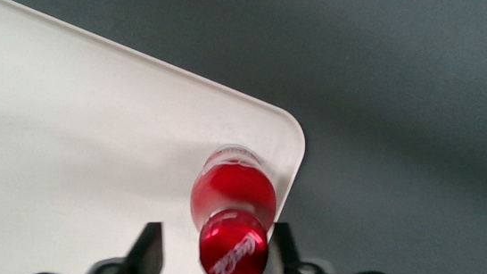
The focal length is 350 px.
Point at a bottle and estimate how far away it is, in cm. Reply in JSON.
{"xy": [233, 196], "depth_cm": 16.4}
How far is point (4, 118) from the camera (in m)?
0.31
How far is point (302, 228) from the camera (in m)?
0.32
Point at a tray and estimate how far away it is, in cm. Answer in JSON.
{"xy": [80, 138], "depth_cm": 30.8}
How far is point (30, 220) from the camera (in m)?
0.31
